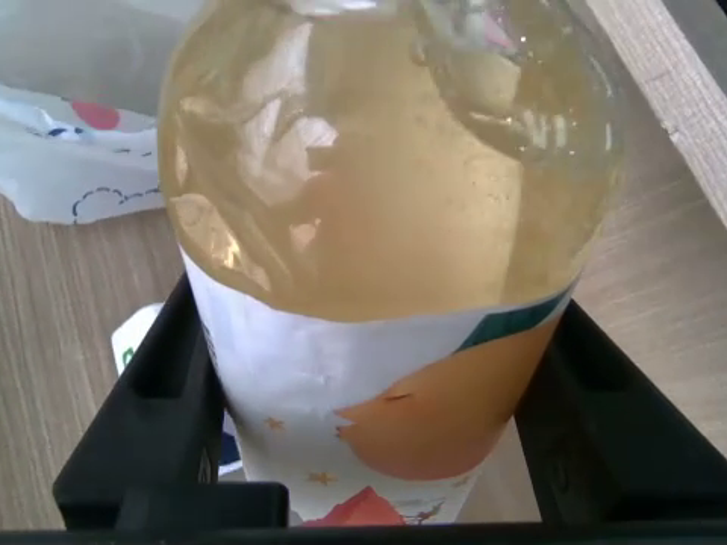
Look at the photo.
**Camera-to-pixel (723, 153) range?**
23.6cm

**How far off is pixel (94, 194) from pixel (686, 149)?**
31.0cm

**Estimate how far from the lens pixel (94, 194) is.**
27.8cm

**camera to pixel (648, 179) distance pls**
30.7cm

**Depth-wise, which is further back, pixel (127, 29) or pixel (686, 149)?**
pixel (127, 29)

